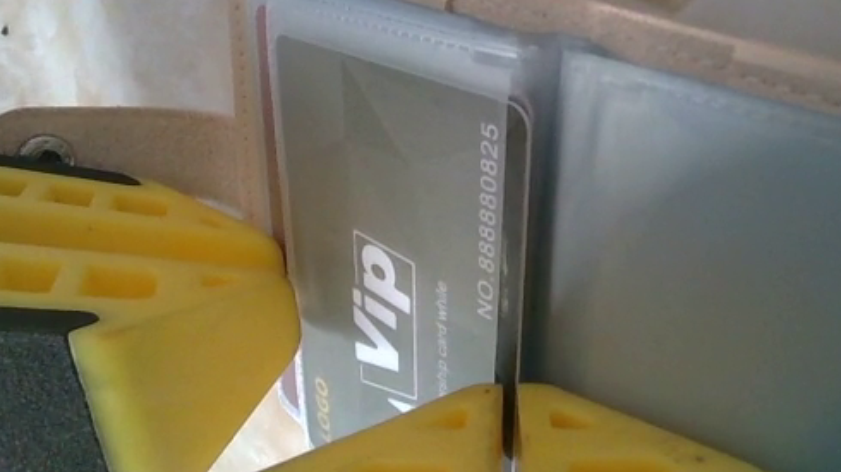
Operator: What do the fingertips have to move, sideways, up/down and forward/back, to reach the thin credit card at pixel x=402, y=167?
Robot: 0.016 meters to the left, 0.030 meters up and 0.017 meters forward
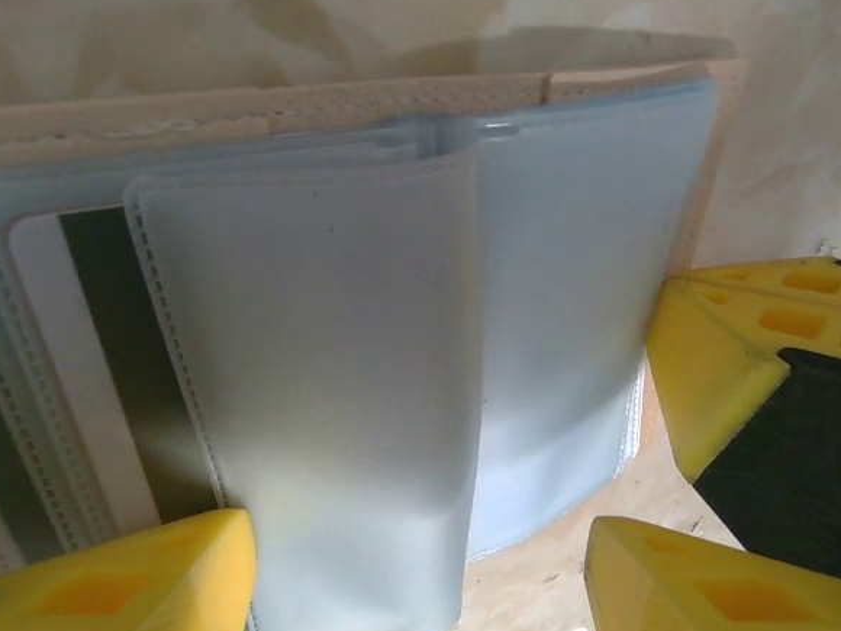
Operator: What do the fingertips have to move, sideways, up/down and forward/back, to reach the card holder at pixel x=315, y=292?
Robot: 0.015 meters to the left, 0.043 meters up and 0.003 meters forward
